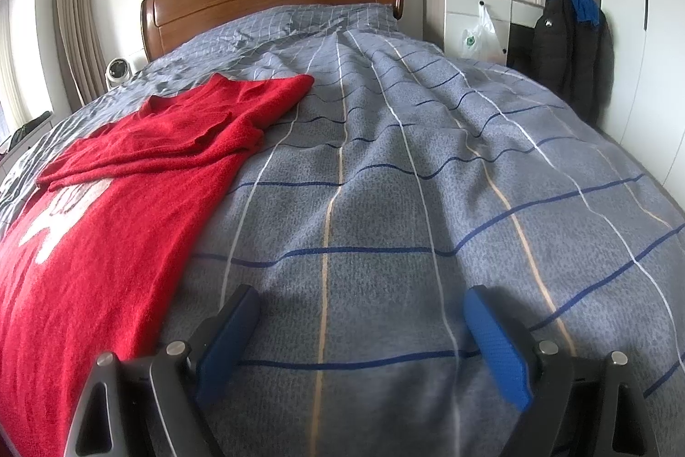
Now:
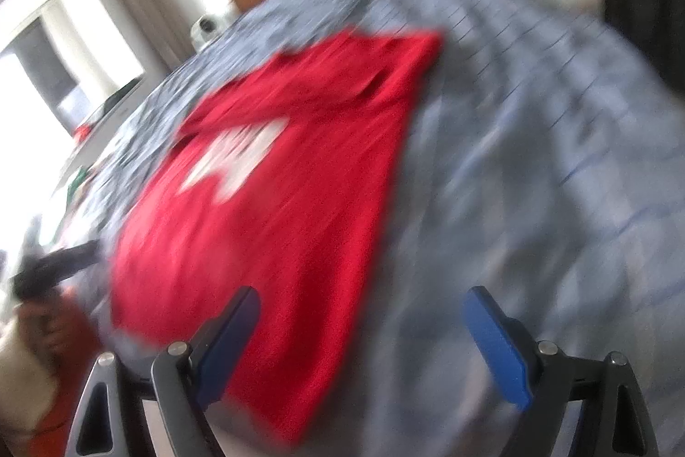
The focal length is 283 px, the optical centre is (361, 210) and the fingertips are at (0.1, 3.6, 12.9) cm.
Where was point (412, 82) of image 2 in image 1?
[248, 132]
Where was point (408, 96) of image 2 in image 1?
[240, 146]
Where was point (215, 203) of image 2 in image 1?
[34, 263]
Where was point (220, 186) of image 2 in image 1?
[43, 245]
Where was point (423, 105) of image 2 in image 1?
[261, 155]
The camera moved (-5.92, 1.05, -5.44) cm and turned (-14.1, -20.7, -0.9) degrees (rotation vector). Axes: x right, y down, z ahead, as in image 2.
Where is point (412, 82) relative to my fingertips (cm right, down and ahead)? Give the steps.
Same point in image 1: (248, 132)
Lens distortion: too large to triangulate
Estimated depth ≈ 25.5 cm
Right of the camera ≈ 5.1 cm
Down from the camera ≈ -12.6 cm
From the fingertips = (right, down, depth) - fingertips = (5.1, -12.6, 25.5) - (0.1, 3.6, 12.9) = (5.0, -16.2, 12.6) cm
If I closed now, would that point be between the fingertips? no
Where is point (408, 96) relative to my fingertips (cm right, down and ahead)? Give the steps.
Same point in image 1: (240, 146)
Lens distortion: too large to triangulate
Estimated depth ≈ 24.6 cm
Right of the camera ≈ 4.4 cm
Down from the camera ≈ -10.7 cm
From the fingertips = (right, down, depth) - fingertips = (4.4, -10.7, 24.6) - (0.1, 3.6, 12.9) = (4.3, -14.3, 11.7) cm
If I closed now, would that point be between the fingertips? no
